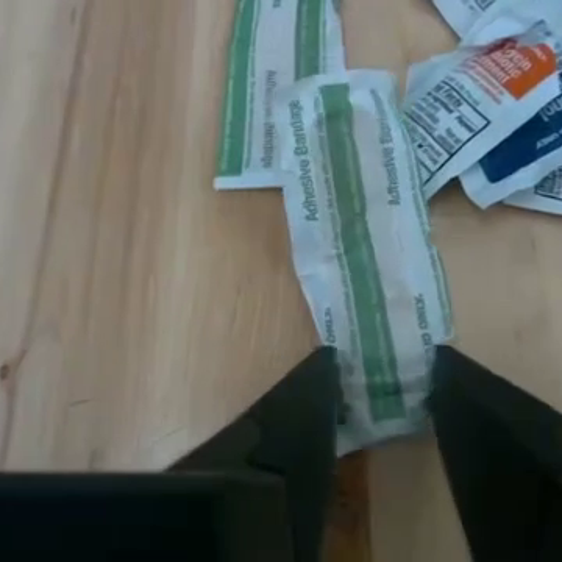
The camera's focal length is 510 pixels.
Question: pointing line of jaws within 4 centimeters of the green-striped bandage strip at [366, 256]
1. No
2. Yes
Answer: 2.

